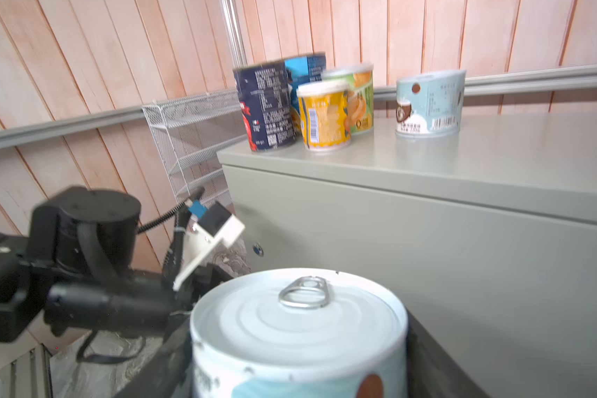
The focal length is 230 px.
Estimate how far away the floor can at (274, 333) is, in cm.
6.7
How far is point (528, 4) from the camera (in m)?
0.380
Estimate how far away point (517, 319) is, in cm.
19.5
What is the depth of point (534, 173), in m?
0.170
